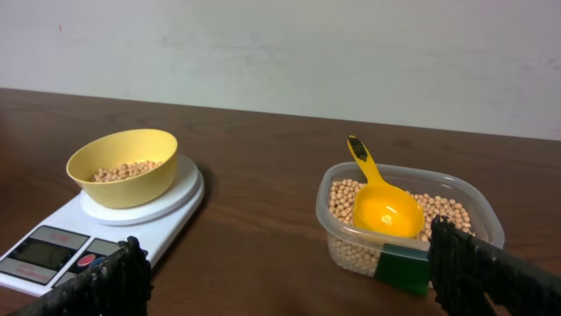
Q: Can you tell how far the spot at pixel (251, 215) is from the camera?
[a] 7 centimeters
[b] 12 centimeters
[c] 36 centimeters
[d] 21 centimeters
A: c
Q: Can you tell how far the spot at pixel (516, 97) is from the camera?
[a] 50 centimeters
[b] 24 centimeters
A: a
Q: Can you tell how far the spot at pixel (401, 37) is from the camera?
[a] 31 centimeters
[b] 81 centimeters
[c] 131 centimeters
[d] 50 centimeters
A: d
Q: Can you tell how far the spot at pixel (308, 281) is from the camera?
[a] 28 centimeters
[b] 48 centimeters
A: a
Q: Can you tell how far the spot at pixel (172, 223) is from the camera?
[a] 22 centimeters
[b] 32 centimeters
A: b
